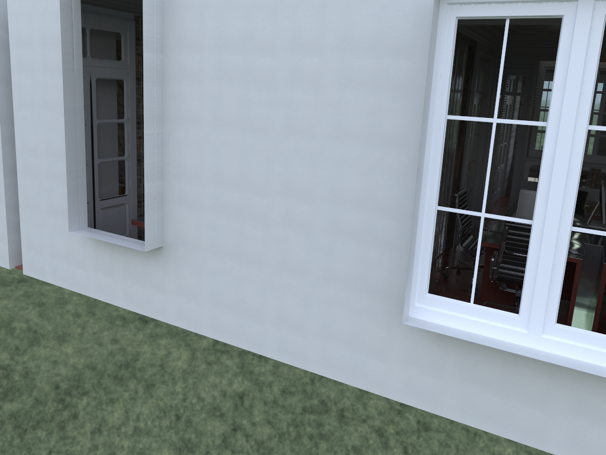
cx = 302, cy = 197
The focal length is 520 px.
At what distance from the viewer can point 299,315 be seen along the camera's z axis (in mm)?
3926

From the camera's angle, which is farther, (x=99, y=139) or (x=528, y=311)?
(x=99, y=139)

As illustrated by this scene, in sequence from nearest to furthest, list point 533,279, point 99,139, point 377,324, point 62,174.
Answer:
point 533,279 < point 377,324 < point 62,174 < point 99,139

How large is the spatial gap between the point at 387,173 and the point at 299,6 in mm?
1280

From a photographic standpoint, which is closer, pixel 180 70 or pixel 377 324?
pixel 377 324

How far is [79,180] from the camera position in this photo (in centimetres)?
479

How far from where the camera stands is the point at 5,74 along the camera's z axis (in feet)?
17.5

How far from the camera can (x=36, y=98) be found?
502cm

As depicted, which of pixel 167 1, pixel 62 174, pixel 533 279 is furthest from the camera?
pixel 62 174

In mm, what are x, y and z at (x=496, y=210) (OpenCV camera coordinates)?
(3701, 226, 10007)

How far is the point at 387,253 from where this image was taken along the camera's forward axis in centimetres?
350

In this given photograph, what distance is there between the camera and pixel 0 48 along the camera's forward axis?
17.2 ft

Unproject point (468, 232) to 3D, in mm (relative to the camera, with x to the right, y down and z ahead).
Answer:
(1970, 407, 6218)

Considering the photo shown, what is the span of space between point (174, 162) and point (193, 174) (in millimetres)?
217

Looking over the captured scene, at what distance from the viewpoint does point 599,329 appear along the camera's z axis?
495 cm

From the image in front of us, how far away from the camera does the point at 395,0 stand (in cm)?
322

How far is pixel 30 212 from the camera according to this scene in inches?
210

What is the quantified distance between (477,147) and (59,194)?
19.8 feet

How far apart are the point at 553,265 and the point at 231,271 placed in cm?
235

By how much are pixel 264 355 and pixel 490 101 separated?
5.87m

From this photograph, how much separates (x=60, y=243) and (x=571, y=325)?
497 cm

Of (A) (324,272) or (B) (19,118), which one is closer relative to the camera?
(A) (324,272)

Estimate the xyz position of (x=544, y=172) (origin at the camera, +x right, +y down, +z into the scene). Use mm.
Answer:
(1315, -138, 2851)
